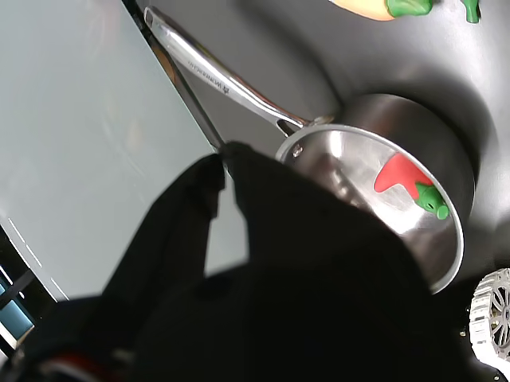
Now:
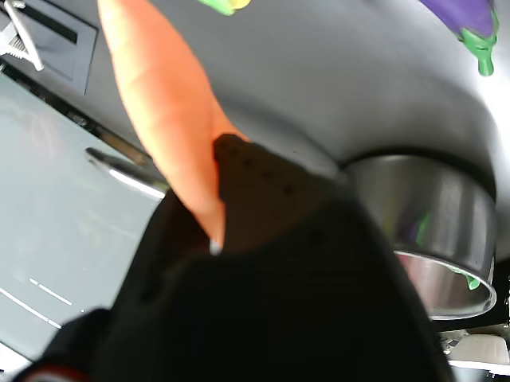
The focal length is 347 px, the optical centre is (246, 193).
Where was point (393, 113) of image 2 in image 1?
[396, 56]
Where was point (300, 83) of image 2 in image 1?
[331, 15]
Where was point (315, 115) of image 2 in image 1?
[334, 49]
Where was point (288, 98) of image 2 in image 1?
[317, 28]
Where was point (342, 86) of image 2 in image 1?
[361, 23]
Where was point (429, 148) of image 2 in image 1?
[422, 100]
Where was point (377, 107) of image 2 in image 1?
[385, 47]
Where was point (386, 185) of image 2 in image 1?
[377, 106]
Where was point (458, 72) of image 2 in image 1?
[452, 26]
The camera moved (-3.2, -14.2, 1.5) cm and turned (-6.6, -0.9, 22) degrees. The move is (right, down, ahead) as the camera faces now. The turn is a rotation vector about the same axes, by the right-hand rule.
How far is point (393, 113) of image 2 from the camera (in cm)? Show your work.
Same point in image 1: (396, 56)
Lens distortion: too large to triangulate
Depth by eye ≈ 24.1 cm
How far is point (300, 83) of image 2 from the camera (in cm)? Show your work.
Same point in image 1: (331, 15)
Lens distortion: too large to triangulate
Depth by eye ≈ 25.5 cm
